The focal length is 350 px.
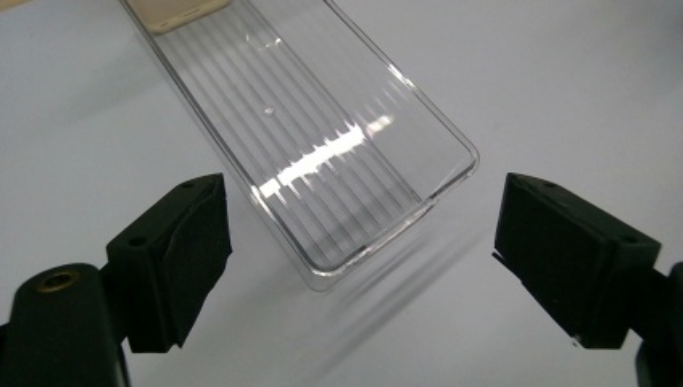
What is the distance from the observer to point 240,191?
0.743 feet

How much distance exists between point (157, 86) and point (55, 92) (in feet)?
0.226

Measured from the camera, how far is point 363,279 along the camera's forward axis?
21.3cm

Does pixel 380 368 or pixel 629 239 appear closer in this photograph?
pixel 629 239

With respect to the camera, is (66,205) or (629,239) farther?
(66,205)

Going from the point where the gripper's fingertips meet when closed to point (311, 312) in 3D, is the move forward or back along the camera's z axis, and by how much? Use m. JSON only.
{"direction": "forward", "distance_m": 0.091}

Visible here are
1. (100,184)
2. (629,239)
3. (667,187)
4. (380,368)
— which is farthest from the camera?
(667,187)

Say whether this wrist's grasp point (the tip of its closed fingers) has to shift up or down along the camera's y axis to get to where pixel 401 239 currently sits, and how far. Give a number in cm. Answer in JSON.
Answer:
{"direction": "down", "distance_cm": 2.3}

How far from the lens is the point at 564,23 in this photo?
314 mm

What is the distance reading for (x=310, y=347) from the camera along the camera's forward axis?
19.6 cm

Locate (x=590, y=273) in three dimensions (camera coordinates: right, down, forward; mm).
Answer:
(50, 16, 69)

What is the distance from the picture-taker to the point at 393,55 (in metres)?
0.282

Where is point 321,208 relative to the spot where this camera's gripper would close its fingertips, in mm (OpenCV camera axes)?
(-23, 4, 114)

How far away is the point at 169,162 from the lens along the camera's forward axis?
0.230 meters

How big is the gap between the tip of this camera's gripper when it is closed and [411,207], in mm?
126

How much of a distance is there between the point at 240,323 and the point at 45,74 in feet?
0.749

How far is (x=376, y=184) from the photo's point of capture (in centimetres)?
23.7

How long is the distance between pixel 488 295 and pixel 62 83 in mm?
326

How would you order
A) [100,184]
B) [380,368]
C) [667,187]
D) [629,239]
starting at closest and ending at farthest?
1. [629,239]
2. [380,368]
3. [100,184]
4. [667,187]

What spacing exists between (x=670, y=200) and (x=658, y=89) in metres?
0.105

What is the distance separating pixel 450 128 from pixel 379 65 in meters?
0.075

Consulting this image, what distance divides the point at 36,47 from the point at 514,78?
370 millimetres

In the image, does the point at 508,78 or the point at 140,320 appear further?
the point at 508,78

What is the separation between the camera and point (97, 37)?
0.265m

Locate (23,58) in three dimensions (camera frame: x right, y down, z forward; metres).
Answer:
(-0.231, -0.098, 0.253)

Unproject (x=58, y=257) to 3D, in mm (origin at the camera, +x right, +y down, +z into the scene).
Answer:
(-164, 38, 202)

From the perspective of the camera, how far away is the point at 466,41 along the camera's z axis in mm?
295
